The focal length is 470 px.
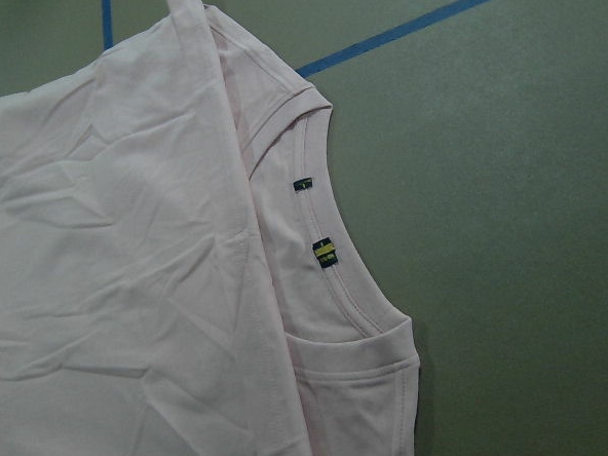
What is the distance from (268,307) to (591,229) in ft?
0.588

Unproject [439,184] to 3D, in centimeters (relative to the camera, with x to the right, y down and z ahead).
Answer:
(7.9, -2.6, 27.8)

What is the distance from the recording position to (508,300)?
24.4 centimetres

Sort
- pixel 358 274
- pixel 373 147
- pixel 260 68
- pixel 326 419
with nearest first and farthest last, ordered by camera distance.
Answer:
pixel 326 419
pixel 358 274
pixel 373 147
pixel 260 68

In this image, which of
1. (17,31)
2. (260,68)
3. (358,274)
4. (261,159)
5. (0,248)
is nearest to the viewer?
(358,274)

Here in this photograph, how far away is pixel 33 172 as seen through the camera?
0.404 meters

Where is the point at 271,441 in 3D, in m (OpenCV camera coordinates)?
(-0.017, 0.114, 0.254)

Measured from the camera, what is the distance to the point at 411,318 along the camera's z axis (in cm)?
25.8

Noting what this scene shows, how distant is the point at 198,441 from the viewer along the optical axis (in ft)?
0.904

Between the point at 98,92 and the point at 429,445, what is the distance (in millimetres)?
372

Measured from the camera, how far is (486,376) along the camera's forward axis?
23.6cm

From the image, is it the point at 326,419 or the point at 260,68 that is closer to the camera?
the point at 326,419

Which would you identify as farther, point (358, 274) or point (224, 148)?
point (224, 148)

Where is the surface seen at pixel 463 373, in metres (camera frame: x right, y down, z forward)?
(0.081, 0.074, 0.240)

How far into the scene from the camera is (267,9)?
0.376m

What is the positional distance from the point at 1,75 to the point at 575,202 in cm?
51.6

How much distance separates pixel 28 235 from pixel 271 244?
8.40 inches

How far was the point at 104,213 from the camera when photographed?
0.360 meters

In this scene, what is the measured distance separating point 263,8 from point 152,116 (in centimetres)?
12.3

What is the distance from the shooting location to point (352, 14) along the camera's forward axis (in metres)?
0.344

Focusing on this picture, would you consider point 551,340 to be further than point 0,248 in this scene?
No

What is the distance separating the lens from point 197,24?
39.6 centimetres

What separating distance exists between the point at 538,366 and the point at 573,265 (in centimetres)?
5.4
